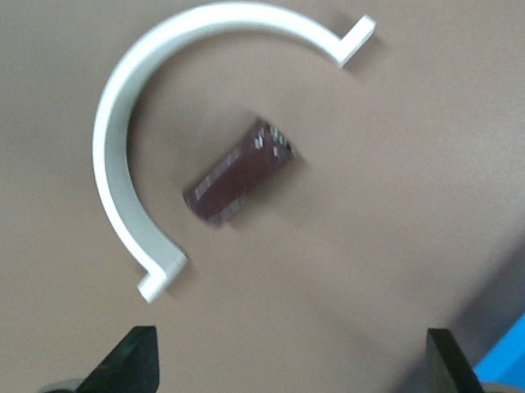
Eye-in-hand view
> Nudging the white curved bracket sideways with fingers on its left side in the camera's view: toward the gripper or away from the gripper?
toward the gripper
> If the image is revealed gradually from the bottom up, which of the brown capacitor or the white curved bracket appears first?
the white curved bracket
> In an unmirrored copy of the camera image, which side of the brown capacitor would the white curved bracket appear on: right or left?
left
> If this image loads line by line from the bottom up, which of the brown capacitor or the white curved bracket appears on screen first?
the white curved bracket
